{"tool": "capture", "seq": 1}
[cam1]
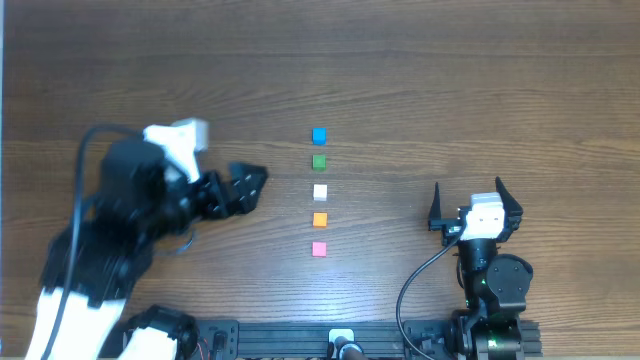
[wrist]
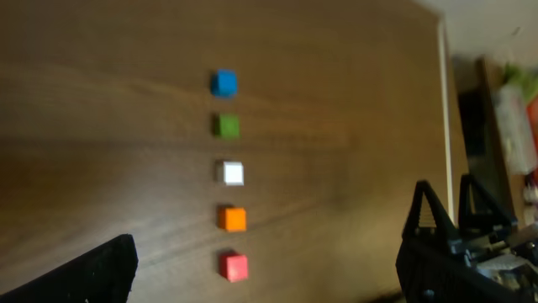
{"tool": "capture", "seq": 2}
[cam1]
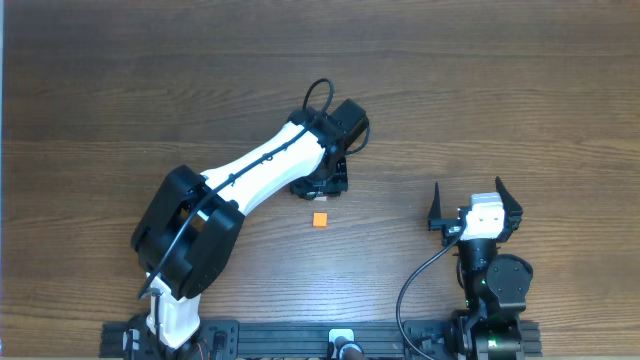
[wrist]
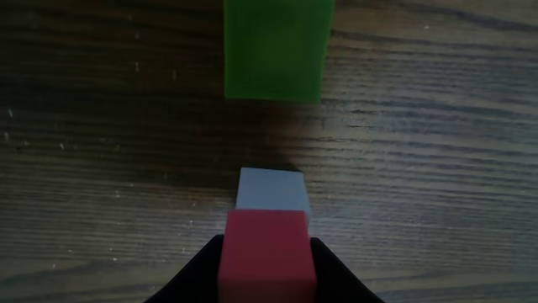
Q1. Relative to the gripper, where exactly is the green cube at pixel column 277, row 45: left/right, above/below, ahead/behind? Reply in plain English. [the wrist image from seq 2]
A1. 3 millimeters to the right, 69 millimeters up and 1 millimeter forward to reach the green cube at pixel column 277, row 45.

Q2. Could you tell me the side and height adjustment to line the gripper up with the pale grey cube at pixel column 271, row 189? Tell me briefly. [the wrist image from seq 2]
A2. About 2 millimeters to the right and 17 millimeters up.

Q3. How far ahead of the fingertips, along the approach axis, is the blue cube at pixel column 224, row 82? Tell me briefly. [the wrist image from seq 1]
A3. About 295 millimeters.

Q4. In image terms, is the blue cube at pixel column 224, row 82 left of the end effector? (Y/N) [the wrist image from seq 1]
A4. Y

